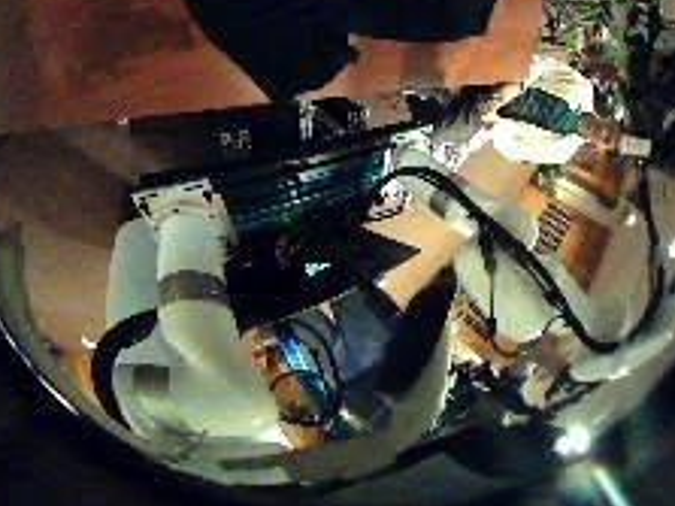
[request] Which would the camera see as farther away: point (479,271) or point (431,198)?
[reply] Point (431,198).
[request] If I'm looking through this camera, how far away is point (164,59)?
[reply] Approx. 13.5cm.
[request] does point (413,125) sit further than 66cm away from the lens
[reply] No.
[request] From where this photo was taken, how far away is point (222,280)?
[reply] Approx. 32.3cm.
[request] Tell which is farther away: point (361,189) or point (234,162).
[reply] Point (361,189).
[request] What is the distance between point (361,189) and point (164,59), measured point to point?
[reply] Approx. 43.1cm.
